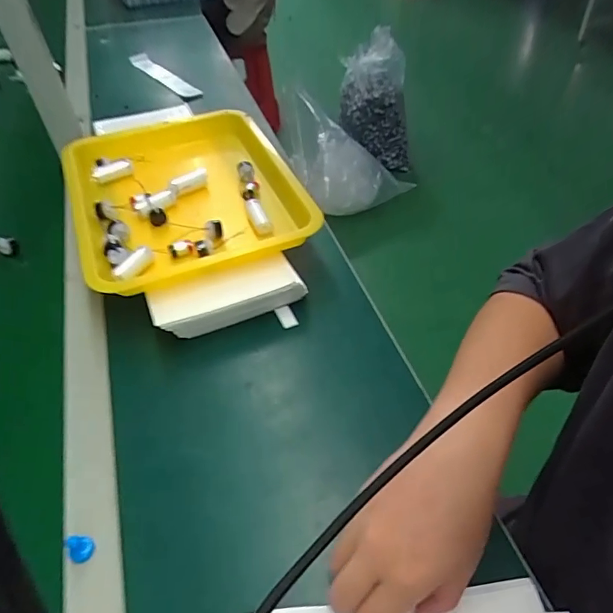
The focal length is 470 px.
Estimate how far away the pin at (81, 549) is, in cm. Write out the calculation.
Opposite edges: (64, 547), (95, 547)
Physical size ≈ 2.4 cm
Apparent size = 95 - 64 = 31 px
Depth = focal length × physical size / apparent size = 470 × 2.4 / 31 = 36.4 cm
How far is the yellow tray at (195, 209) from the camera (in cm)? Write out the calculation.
Opposite edges: (79, 258), (320, 210)
Physical size ≈ 31.1 cm
Apparent size = √((320 - 79)² + (258 - 210)²) = 246 px
Depth = focal length × physical size / apparent size = 470 × 31.1 / 246 = 59.4 cm
